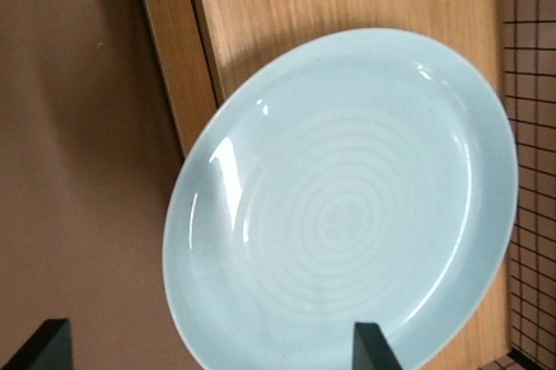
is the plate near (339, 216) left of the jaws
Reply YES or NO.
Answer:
NO.
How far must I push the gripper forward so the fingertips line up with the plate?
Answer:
Approx. 7.4 centimetres.
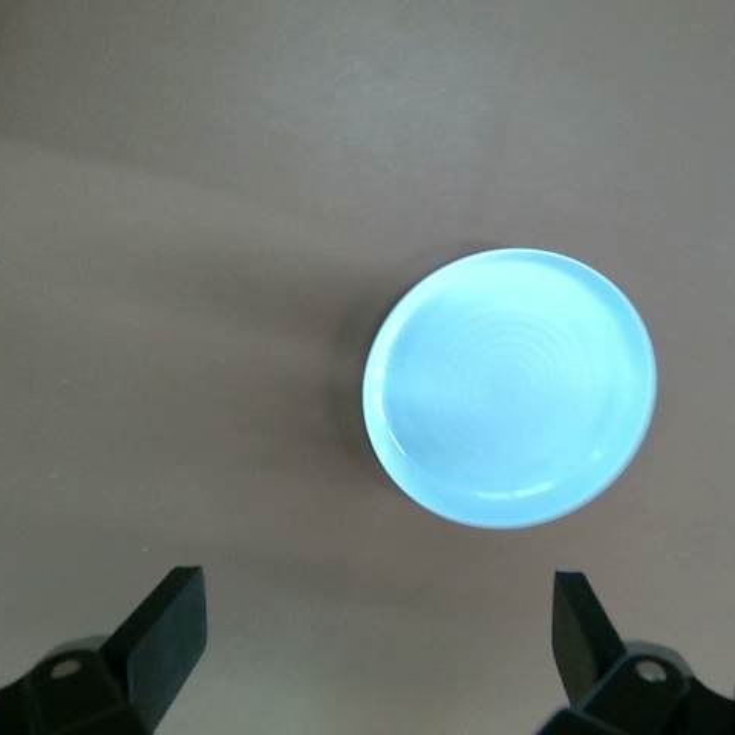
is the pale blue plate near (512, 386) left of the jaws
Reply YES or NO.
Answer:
NO.
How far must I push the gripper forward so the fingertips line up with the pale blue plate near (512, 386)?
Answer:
Approx. 22.6 centimetres.
